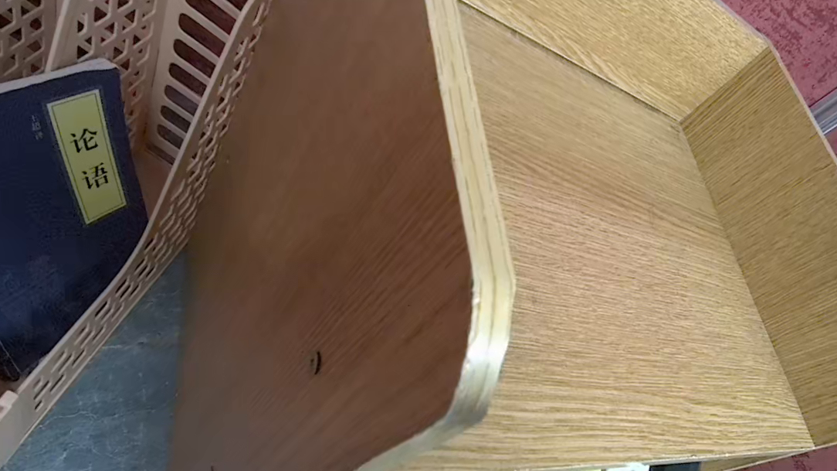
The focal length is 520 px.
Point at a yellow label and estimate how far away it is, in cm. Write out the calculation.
Position in the image: (77, 116)
Edge pixels: (72, 96), (104, 216)
Apparent span = √((104 - 72)² + (216 - 96)²) = 124 px
Actual span ≈ 8.4 cm
Distance = focal length × actual span / apparent span = 520 × 8.4 / 124 = 35.2 cm
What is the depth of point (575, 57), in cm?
35.6
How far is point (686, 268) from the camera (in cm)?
32.4
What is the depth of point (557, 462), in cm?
19.7
